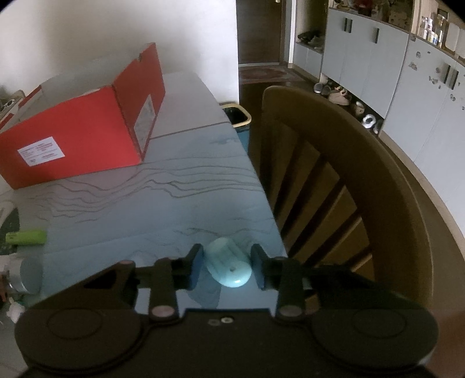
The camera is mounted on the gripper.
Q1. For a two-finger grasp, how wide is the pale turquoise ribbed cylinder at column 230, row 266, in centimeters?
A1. It's about 3.7 centimeters across.

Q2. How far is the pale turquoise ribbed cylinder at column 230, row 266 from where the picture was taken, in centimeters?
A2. Looks like 13.4 centimeters.

